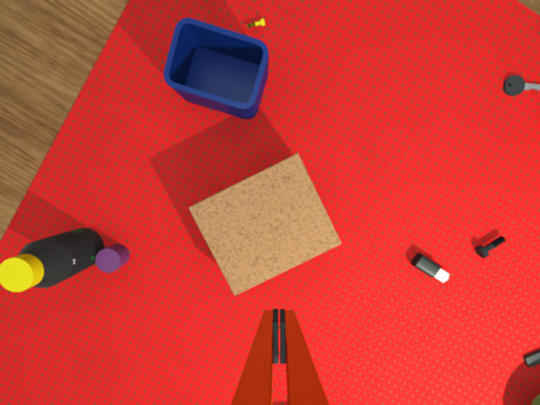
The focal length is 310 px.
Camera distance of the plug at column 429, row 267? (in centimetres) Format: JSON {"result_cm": 36.0}
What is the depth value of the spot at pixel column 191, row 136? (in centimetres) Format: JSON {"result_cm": 35.8}
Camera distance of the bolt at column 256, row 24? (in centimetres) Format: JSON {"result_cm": 34.3}
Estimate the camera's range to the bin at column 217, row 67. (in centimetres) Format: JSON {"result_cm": 34.8}
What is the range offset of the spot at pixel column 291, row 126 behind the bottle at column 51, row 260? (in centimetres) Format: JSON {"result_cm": 7.1}
